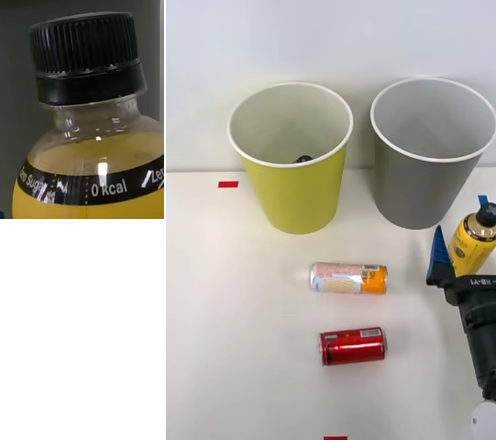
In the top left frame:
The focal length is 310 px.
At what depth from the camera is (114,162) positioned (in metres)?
0.08

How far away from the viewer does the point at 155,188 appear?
0.08 meters

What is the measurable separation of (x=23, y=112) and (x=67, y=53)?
0.12 metres

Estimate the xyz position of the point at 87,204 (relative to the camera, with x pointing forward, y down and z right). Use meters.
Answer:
(0.076, 0.024, 0.001)

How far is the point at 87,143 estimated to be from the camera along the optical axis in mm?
84

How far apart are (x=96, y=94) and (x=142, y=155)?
0.066 ft

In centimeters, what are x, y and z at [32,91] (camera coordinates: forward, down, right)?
(18.9, -1.0, -2.9)

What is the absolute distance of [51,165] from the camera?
0.282ft

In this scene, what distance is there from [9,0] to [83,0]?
0.04 m

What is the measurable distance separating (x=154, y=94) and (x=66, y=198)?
0.571 feet

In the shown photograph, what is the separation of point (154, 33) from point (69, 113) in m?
0.16

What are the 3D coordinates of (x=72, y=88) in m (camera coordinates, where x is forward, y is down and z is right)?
(0.081, -0.005, -0.002)

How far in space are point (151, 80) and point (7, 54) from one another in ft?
0.34

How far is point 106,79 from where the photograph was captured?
80mm

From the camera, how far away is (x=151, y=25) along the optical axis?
21.4 cm

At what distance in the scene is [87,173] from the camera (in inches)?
3.13

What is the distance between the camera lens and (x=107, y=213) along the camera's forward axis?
0.07 metres

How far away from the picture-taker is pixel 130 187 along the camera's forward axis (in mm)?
76
